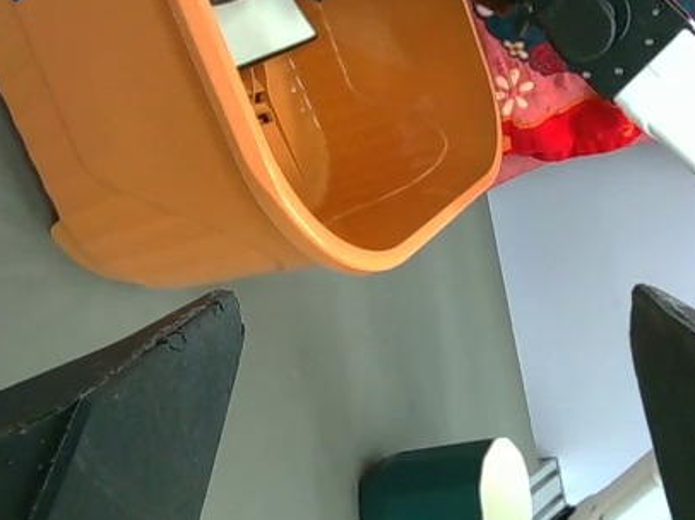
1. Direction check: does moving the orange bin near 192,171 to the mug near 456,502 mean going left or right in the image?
Right
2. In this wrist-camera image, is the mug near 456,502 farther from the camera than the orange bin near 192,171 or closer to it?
Farther
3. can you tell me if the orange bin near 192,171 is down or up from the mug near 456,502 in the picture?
Up
